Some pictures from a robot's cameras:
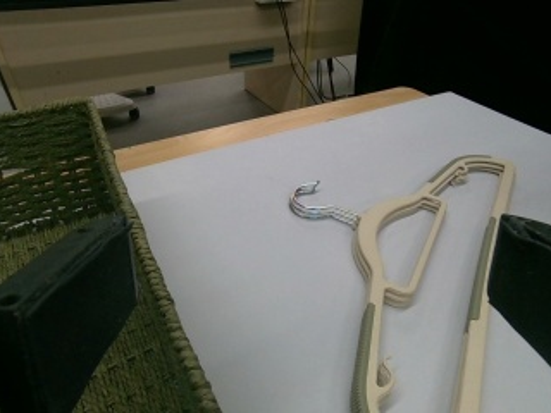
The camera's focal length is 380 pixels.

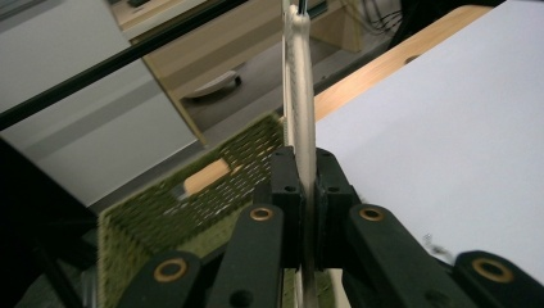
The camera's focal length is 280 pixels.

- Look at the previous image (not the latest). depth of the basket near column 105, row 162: 25.9 centimeters
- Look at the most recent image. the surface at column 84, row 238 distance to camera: 126.1 centimeters
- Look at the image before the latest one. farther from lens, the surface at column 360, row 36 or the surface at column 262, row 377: the surface at column 360, row 36
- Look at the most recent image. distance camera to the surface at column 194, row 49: 136.7 centimeters
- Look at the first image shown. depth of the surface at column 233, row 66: 158.9 centimeters
